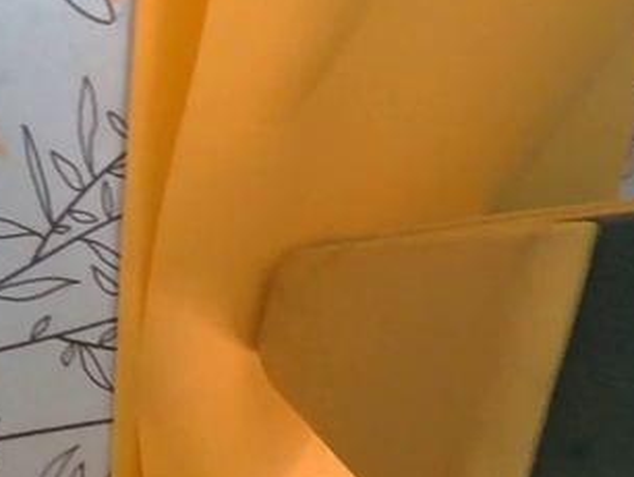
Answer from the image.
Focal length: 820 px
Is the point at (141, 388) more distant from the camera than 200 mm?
no
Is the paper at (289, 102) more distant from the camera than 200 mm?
no
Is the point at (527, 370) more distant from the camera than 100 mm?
no
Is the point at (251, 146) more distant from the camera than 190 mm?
no
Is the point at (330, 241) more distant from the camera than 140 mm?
no
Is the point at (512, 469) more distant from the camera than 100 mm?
no
